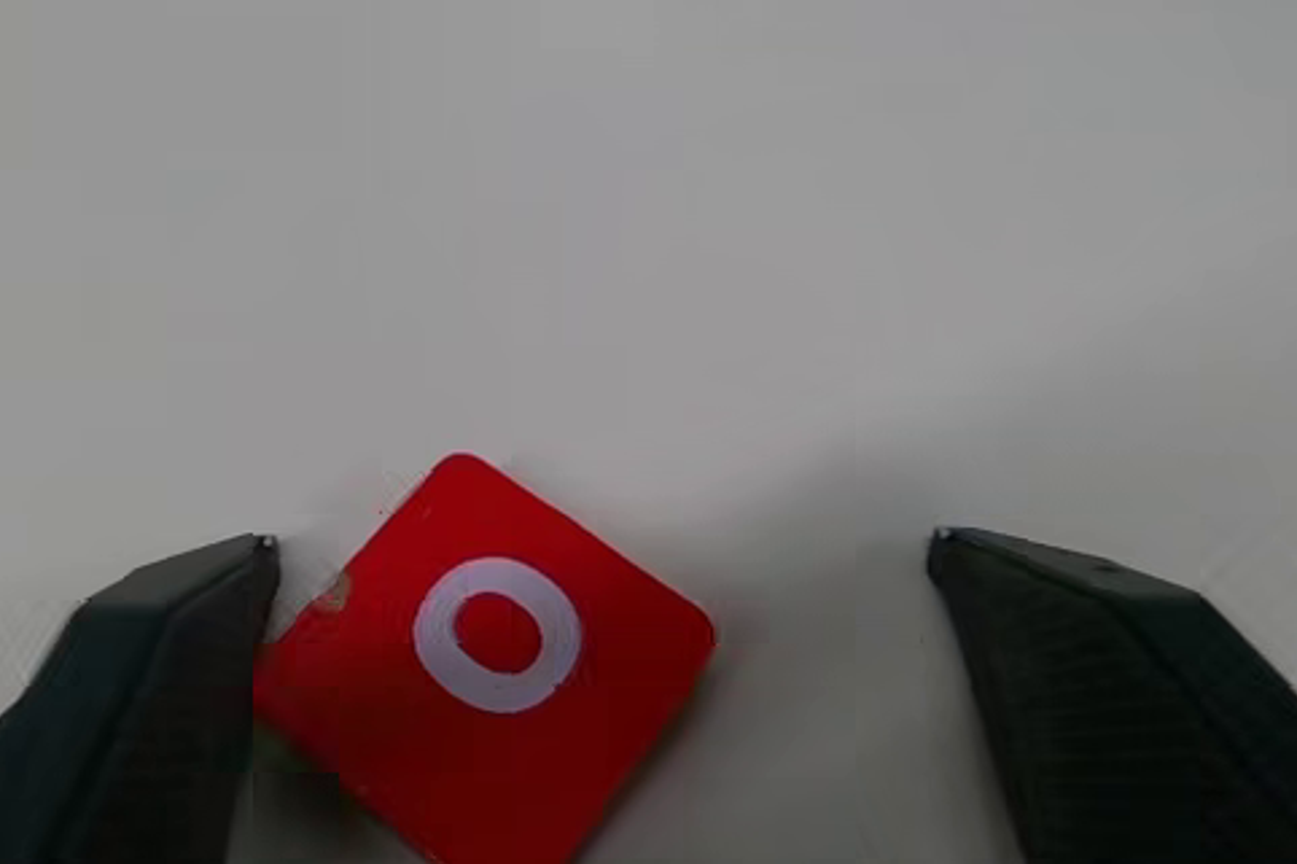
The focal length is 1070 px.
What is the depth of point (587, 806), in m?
0.09
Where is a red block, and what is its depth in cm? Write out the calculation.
Position in the image: (491, 671)
Edge pixels: (374, 812), (594, 536)
Span in the image = √((594 - 374)² + (812 - 536)²) = 353 px
Physical span ≈ 3.0 cm
Distance from the camera = focal length × physical span / span in the image = 1070 × 3.0 / 353 = 9.1 cm
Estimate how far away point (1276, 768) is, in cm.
6.1
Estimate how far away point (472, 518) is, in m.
0.10
